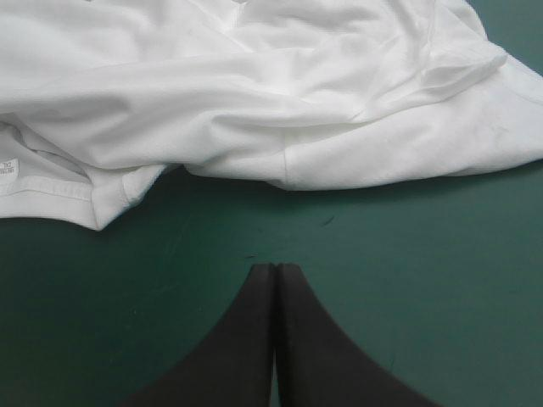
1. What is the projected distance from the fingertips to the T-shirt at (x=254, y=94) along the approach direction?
approx. 123 millimeters
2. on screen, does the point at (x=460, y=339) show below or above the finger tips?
below
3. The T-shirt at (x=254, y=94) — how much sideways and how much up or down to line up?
left by 11 millimeters, then up by 39 millimeters
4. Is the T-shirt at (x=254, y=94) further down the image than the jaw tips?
no
